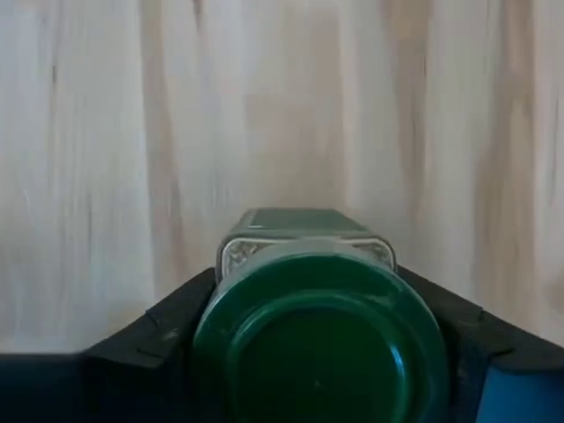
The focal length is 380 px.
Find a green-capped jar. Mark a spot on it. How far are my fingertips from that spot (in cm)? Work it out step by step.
Where the fingertips would meet: pixel (296, 281), depth ~ 11.0 cm
Green-capped jar: pixel (320, 344), depth ~ 6.6 cm
Forward = object depth - fingertip depth = 6.6 - 11.0 = -4.4 cm
Right of the fingertips ~ 0.0 cm
Down from the fingertips ~ 0.3 cm
Total distance = sqrt(forward**2 + right**2 + down**2) = sqrt((-4.4)**2 + 0.0**2 + 0.3**2) = 4.4 cm
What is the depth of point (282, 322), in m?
0.065
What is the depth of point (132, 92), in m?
0.164
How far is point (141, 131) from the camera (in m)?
0.166
